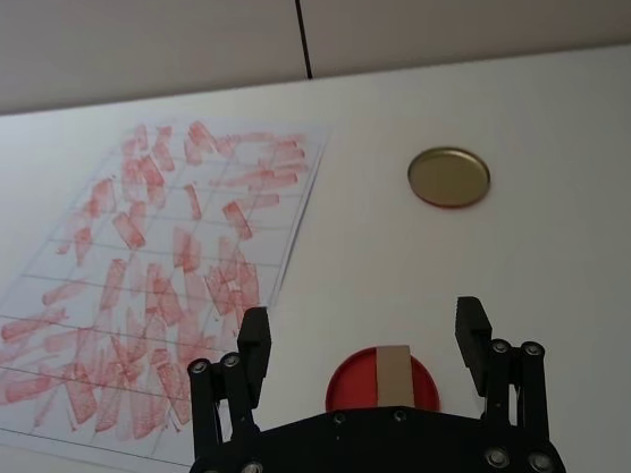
Question: Is it the glossy red disc located at (350, 379) or the metallic gold disc located at (447, 177) that's farther from the camera?
Answer: The metallic gold disc

Question: Is the metallic gold disc located at (447, 177) more than 200 millimetres wide, edge to edge?
Answer: Nope

